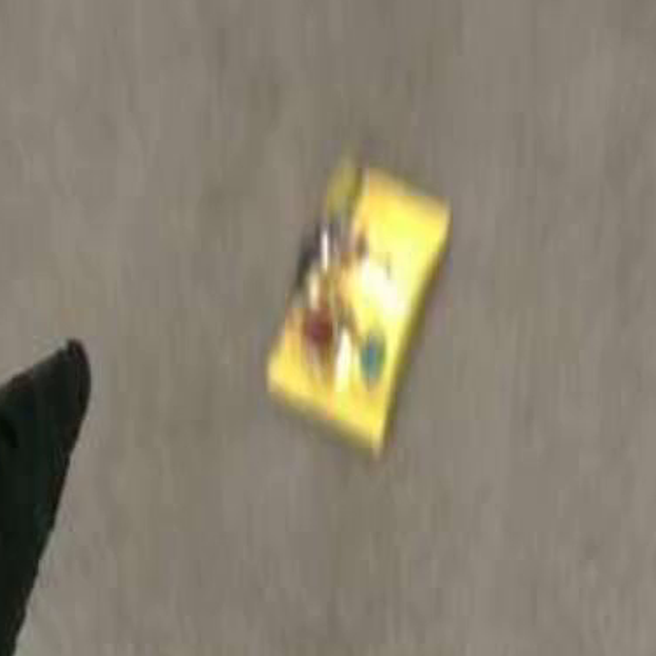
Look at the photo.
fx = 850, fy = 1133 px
the tiny yellow wrapper broader than 8 centimeters
(Y/N) N
How far into the scene is the tiny yellow wrapper, counting from the camera? A rough figure will do. 38 centimeters
